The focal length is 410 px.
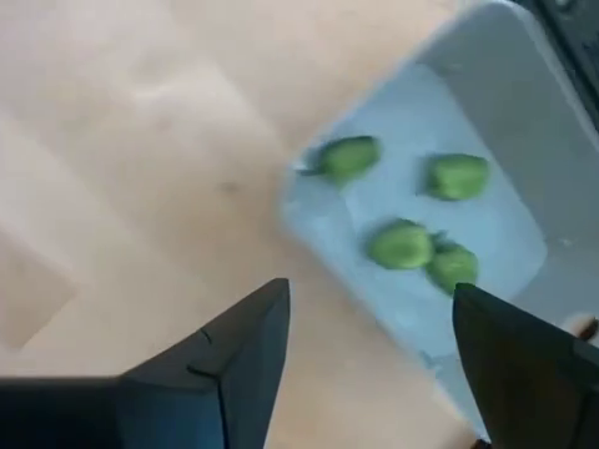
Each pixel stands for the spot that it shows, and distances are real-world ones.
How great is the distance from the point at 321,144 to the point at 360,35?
0.071 metres

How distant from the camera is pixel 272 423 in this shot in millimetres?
272

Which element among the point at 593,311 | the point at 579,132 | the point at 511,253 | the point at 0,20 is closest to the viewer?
the point at 579,132

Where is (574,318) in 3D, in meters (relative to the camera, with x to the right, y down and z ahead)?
(0.173, 0.059, 0.238)

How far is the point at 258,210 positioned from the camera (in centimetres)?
24.7

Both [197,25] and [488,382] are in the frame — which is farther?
[197,25]

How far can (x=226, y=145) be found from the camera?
0.237 m

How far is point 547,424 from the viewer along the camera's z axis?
63 mm

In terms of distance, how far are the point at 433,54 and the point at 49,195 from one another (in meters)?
0.221

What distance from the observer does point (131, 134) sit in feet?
0.750

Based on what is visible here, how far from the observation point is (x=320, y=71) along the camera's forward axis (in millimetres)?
239

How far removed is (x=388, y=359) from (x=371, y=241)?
0.089 m

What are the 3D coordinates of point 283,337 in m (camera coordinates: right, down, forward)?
(-0.003, 0.027, 0.096)

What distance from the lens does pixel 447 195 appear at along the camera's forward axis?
0.806 ft

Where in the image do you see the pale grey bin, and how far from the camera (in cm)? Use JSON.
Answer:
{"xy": [585, 251], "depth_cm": 25.0}

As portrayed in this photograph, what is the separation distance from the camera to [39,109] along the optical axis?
0.721 ft

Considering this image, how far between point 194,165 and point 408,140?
5.13 inches

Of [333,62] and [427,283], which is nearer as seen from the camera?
[333,62]
